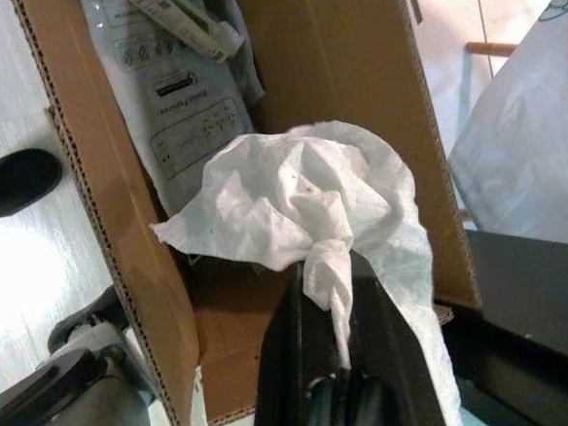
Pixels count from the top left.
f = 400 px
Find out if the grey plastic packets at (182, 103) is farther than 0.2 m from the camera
yes
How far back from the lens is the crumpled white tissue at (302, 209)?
about 0.104 m
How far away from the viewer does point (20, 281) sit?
about 0.567 m
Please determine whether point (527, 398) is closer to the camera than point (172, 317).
yes
